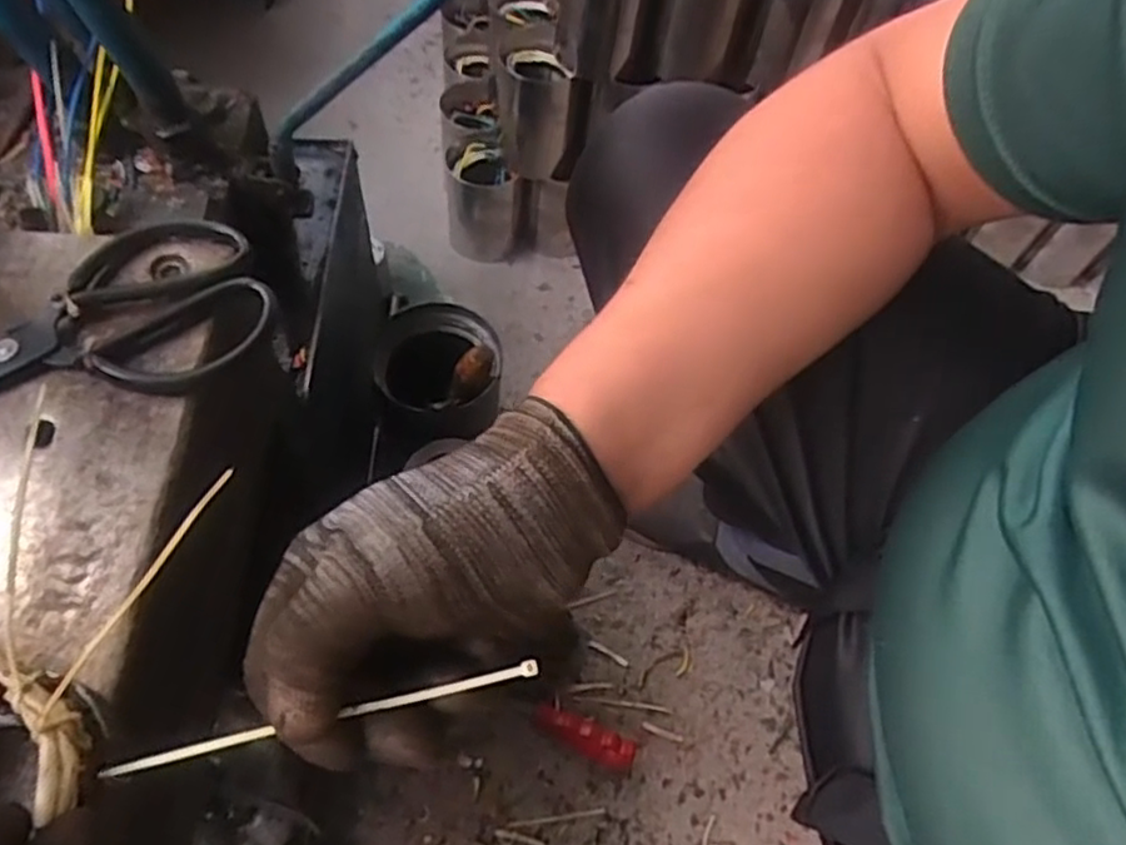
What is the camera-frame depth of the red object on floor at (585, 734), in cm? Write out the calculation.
Opposite edges: (535, 709), (633, 764)
Physical size across the line of sight ≈ 9.9 cm
Size in pixels = √((633 − 535)² + (764 − 709)²) = 112 px
Focal length ≈ 800 px
Distance = focal length × physical size ÷ size in pixels = 800 × 9.9 ÷ 112 = 70.7 cm
